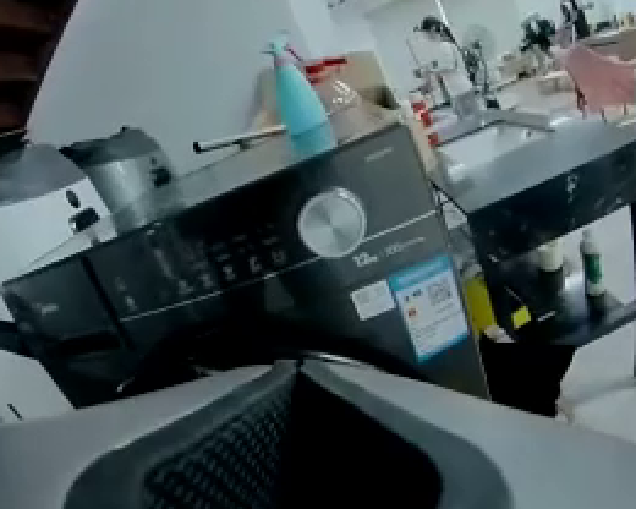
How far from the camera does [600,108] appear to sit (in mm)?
2578

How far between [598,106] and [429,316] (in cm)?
339.7

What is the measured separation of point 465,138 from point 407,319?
1206mm

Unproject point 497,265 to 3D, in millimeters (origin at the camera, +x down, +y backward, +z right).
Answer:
(34, -821, 414)

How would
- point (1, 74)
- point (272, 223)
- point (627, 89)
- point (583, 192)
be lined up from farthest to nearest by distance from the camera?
point (627, 89) → point (1, 74) → point (583, 192) → point (272, 223)

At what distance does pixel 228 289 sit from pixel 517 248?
68.8cm

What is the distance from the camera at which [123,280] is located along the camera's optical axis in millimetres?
391

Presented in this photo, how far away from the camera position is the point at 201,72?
1.56 metres

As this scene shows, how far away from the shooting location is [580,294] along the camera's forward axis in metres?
1.07

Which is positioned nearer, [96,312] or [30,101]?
[96,312]

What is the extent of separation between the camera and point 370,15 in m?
4.38

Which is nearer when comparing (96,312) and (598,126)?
(96,312)

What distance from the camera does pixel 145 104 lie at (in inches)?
62.79

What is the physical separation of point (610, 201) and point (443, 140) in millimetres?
846

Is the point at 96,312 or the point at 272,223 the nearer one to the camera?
the point at 272,223

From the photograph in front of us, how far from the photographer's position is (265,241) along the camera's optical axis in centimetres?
36.5

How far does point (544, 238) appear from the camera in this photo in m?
0.79

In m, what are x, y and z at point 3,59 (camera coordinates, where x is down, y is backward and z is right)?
(-0.858, -1.243, -1.497)

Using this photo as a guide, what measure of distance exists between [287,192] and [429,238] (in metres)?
0.15

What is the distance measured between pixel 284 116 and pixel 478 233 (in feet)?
1.60

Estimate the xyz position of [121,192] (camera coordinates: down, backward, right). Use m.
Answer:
(-0.207, -1.217, -0.712)

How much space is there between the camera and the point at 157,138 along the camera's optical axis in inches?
65.84

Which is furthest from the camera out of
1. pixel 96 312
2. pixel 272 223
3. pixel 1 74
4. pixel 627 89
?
pixel 627 89
